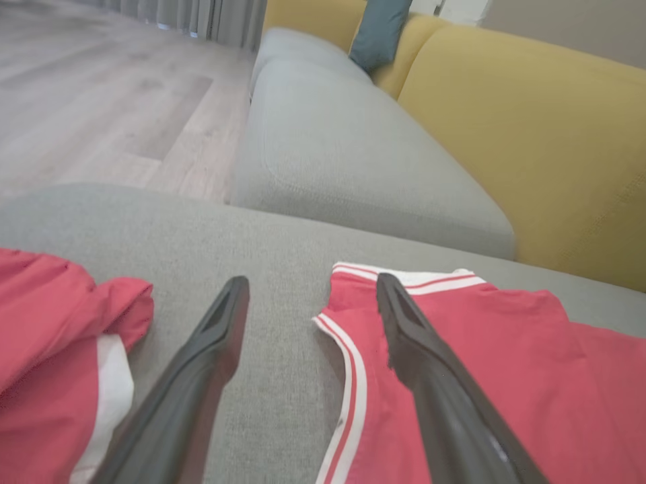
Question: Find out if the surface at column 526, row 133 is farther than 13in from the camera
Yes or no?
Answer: Yes

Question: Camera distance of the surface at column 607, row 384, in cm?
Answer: 30cm

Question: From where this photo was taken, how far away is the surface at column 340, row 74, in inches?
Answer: 51in

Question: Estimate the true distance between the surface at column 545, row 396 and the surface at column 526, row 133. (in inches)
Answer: 28in

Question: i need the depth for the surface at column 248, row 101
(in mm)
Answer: 1969mm

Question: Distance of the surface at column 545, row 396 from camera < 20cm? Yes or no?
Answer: No

